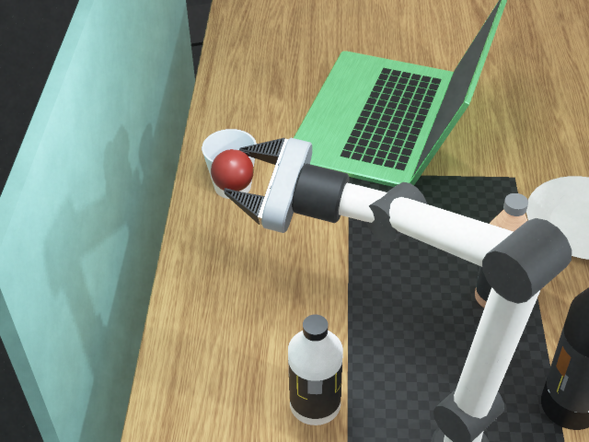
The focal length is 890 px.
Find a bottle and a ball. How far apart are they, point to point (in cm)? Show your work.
Bottle: pixel (315, 372), depth ≈ 106.5 cm
Ball: pixel (232, 170), depth ≈ 114.6 cm
Difference in the image plane ≈ 26.6 cm
Depth difference = 114.6 - 106.5 = 8.1 cm
Straight-line distance = √(difference in the image plane² + depth difference²) = √(26.6² + 8.1²) = 27.8 cm
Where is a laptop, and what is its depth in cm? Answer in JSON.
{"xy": [391, 111], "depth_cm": 157.3}
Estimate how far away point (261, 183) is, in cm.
146.8
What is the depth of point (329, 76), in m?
1.650
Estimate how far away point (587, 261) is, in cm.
133.6
